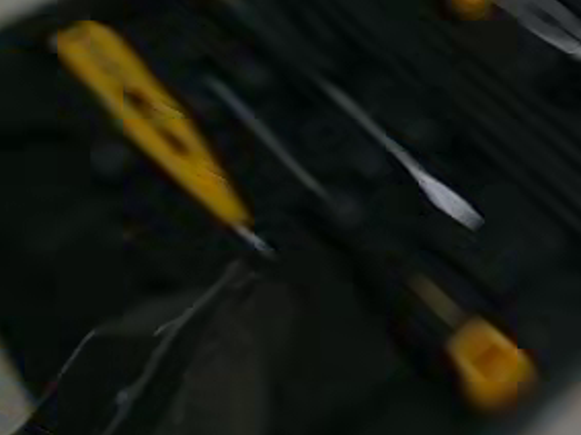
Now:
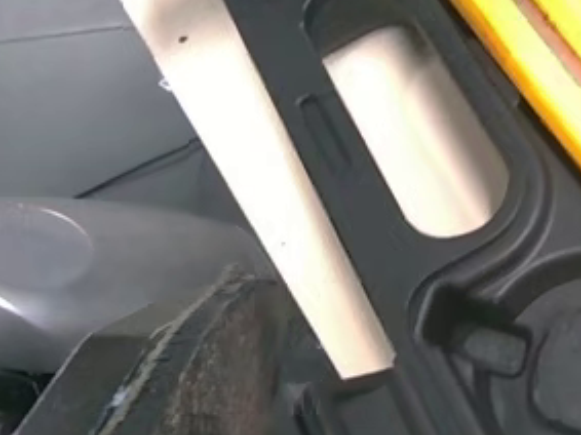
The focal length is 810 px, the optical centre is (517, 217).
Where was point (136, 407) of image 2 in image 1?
on the gripper
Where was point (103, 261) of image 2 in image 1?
out of view
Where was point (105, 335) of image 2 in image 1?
on the gripper
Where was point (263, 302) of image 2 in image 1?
on the gripper
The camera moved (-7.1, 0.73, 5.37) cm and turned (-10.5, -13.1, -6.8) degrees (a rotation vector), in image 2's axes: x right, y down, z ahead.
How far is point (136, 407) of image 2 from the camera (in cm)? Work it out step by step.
Same point in image 1: it moves with the camera, so can't triangulate
Depth by eye ≈ 6.4 cm
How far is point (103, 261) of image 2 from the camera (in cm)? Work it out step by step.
Same point in image 1: out of view, so can't triangulate
Depth by eye ≈ 44.8 cm
